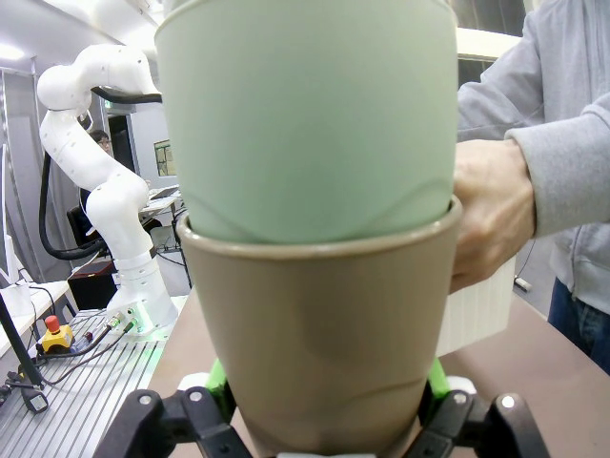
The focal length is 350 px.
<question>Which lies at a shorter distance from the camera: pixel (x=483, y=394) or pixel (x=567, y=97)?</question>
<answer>Pixel (x=483, y=394).</answer>
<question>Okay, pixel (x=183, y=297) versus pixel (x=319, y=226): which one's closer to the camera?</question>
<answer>Pixel (x=319, y=226).</answer>
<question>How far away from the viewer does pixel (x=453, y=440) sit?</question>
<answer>About 7.3 centimeters.</answer>
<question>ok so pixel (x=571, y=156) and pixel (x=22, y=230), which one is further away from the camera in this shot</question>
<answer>Pixel (x=22, y=230).</answer>
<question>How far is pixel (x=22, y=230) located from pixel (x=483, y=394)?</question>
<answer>About 402.1 centimeters.</answer>
